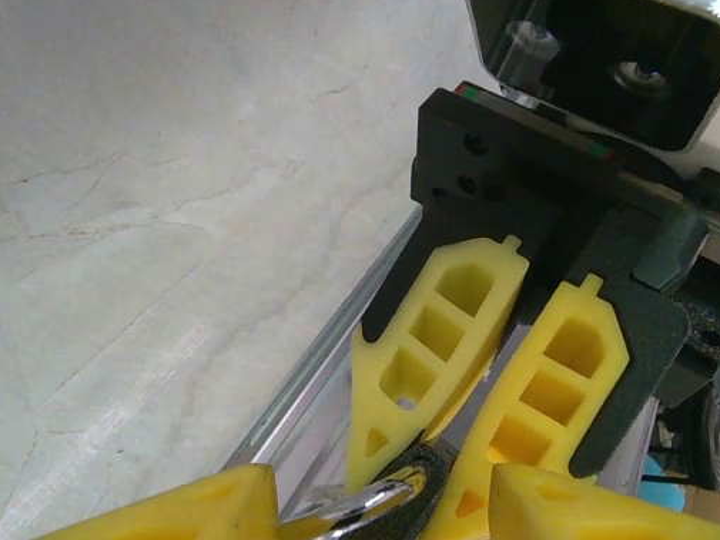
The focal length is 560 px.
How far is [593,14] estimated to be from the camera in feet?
0.26

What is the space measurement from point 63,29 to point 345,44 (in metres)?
0.20

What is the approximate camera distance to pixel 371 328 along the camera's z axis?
0.12 meters

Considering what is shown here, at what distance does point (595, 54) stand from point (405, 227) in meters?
0.37

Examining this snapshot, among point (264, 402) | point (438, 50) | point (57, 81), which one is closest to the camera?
point (57, 81)

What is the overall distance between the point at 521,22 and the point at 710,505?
3270 millimetres

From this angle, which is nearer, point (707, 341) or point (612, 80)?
point (612, 80)

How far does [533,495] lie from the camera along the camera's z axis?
7.6 cm

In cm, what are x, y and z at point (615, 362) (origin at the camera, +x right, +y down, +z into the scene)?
(5.1, 1.8, 10.9)

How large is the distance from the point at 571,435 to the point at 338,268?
0.973 ft

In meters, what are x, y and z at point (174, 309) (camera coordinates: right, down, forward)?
(-0.100, 0.022, 0.305)

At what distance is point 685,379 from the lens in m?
0.15

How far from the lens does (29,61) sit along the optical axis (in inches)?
10.35

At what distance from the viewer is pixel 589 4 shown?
7.8 cm

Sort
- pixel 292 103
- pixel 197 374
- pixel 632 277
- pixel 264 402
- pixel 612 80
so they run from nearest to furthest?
pixel 612 80
pixel 632 277
pixel 197 374
pixel 264 402
pixel 292 103

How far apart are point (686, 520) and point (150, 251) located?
0.912 feet

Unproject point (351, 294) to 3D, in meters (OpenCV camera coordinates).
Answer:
(-0.006, 0.018, 0.404)

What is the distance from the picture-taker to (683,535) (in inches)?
2.54

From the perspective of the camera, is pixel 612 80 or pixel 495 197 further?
pixel 495 197

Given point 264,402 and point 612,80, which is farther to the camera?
point 264,402

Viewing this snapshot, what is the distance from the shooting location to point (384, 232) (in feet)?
1.43

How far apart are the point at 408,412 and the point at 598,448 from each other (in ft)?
0.12

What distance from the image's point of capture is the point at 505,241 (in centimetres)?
12.1
